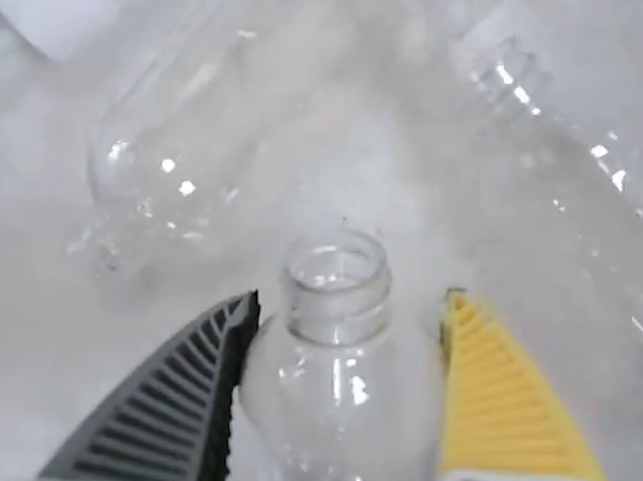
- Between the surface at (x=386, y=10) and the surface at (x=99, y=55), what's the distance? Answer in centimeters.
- 7.7 cm
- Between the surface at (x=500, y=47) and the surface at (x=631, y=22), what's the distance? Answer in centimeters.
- 3.5 cm
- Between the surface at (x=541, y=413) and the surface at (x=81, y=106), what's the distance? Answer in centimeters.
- 13.3 cm
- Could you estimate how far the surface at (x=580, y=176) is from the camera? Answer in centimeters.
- 15.9 cm
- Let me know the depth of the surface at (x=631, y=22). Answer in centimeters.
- 14.6 cm
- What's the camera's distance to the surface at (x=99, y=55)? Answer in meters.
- 0.146 m
